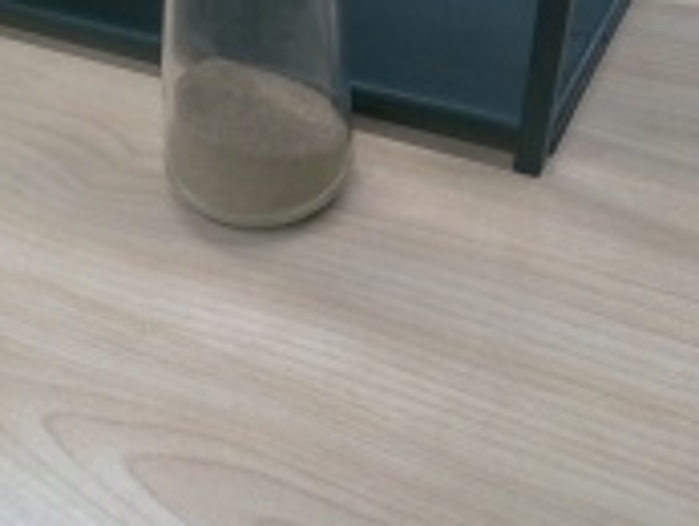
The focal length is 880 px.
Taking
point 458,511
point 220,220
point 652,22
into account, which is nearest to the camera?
point 458,511

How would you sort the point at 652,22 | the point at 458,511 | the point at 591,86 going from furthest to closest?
the point at 652,22 → the point at 591,86 → the point at 458,511

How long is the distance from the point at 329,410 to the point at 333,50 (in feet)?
0.384

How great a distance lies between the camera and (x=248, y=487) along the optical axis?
231 mm

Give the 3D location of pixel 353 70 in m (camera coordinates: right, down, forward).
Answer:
(0.001, -0.081, 0.367)

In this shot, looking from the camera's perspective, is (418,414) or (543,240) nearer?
(418,414)

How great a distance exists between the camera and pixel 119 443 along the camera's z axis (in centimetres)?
24.0

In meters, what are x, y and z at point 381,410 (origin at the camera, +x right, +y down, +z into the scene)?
(0.008, 0.041, 0.252)

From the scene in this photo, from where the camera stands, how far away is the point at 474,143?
34.6 cm

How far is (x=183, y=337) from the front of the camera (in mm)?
270

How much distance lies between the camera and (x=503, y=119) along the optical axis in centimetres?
33.6

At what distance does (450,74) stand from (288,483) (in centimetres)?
20.2

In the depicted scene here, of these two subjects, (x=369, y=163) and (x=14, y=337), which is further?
(x=369, y=163)

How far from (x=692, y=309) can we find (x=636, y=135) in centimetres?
9.9

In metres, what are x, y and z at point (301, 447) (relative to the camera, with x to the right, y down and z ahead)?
(-0.014, 0.050, 0.242)

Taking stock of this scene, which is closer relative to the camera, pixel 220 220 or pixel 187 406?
pixel 187 406

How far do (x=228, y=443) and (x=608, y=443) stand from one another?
4.04 inches

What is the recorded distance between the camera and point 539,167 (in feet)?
1.094

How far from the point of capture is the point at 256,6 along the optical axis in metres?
0.259

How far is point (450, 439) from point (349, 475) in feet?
0.100

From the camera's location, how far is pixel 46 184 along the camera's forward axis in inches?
12.88

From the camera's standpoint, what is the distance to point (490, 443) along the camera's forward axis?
246mm
